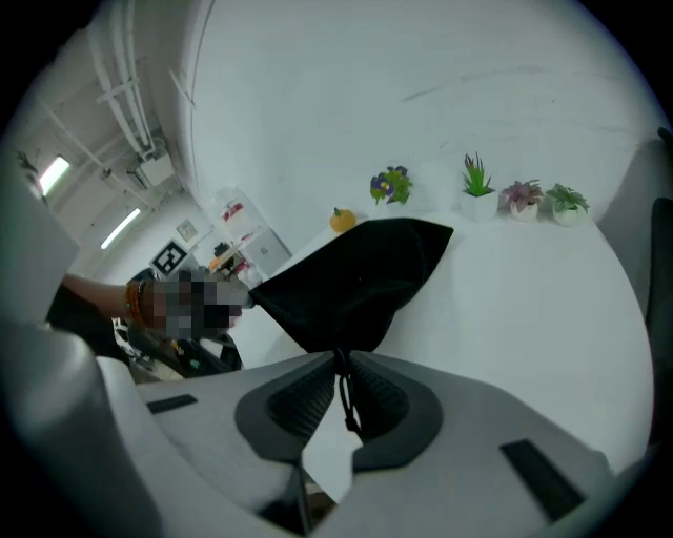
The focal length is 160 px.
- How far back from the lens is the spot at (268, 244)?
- 127.9 centimetres
